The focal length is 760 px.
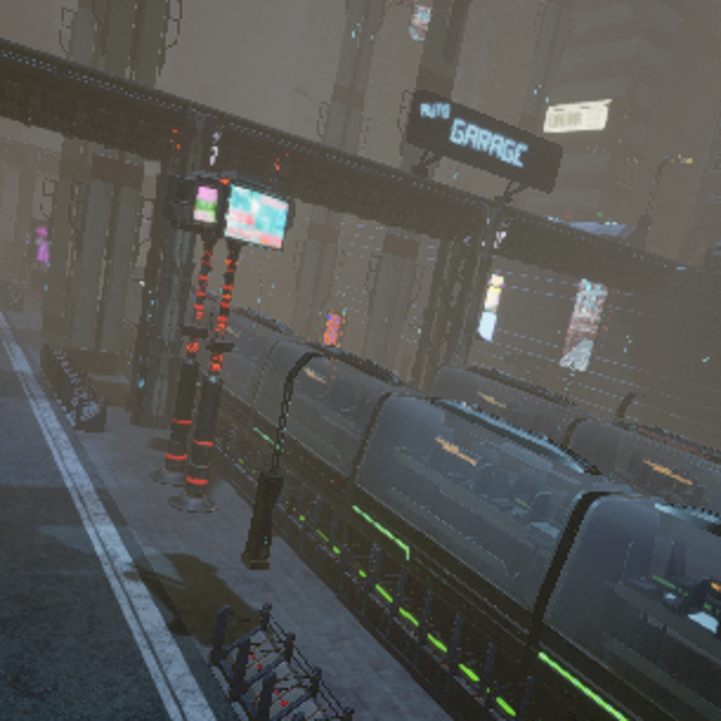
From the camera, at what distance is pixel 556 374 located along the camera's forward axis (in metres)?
49.2

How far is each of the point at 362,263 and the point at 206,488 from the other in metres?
51.6

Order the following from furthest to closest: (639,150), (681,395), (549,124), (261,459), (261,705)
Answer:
1. (549,124)
2. (639,150)
3. (681,395)
4. (261,459)
5. (261,705)

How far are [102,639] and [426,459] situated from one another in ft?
28.0

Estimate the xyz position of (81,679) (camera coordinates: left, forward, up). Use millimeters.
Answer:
(4821, 13204, -5614)

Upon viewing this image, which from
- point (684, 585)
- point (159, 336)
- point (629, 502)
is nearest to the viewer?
point (684, 585)

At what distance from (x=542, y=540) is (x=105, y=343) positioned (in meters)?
29.1

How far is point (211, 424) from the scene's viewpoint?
22703 millimetres

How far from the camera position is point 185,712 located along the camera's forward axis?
1269 cm

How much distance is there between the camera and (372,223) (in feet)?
247

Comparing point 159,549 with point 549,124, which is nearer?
point 159,549

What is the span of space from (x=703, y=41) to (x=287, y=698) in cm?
6962

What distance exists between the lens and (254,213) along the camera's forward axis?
21.8m

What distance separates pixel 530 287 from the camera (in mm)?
52464

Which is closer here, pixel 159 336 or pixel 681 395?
pixel 159 336

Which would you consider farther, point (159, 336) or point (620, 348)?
point (620, 348)

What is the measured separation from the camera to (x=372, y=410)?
847 inches

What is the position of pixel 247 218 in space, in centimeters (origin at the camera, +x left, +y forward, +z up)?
(294, 2158, 368)

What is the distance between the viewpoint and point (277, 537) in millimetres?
21697

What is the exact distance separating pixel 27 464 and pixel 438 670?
1535 centimetres

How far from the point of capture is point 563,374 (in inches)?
1903

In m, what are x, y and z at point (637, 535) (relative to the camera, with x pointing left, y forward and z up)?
(-5.64, 14.55, -3.57)

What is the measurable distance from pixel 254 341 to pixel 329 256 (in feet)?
80.9
